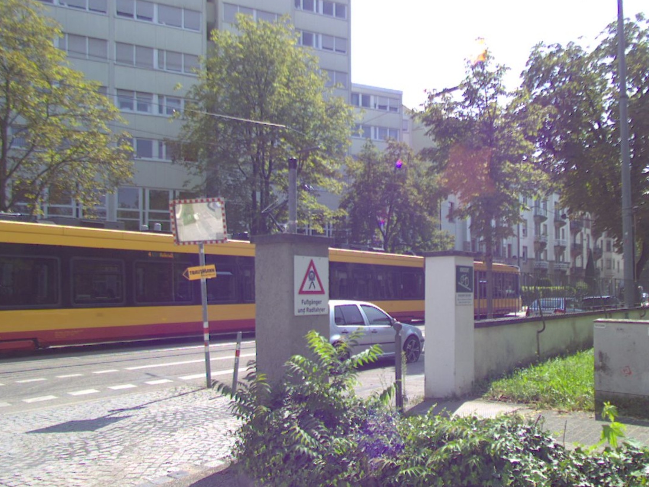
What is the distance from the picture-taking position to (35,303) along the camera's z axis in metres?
17.2

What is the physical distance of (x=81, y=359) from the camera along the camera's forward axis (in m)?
14.8

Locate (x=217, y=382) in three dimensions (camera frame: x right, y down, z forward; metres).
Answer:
(-1.98, 2.51, 10.93)

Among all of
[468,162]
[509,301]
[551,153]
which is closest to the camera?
[509,301]

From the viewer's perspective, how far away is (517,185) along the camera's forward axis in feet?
63.3

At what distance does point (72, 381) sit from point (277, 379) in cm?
379

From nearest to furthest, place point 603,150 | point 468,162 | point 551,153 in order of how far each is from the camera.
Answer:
point 468,162
point 603,150
point 551,153

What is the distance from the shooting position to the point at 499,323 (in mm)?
8435

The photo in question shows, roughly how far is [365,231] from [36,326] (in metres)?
26.6

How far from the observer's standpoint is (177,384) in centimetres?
1106

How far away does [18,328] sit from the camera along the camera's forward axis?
577 inches

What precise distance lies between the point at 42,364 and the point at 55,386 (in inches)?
150

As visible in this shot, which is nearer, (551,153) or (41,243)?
(41,243)

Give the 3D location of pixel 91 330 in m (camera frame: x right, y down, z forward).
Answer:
(-6.21, 2.28, 16.03)

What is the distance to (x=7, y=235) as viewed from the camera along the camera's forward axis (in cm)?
1473

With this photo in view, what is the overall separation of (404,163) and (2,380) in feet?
116

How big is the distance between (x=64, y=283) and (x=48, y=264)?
2989 mm

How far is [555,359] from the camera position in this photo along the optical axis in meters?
10.1

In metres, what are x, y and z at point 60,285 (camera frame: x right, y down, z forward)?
(-7.84, 1.24, 17.97)

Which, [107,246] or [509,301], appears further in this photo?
[107,246]

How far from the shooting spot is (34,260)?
15113 mm

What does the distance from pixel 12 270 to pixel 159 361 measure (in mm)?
5940

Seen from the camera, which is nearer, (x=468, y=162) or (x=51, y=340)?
(x=51, y=340)
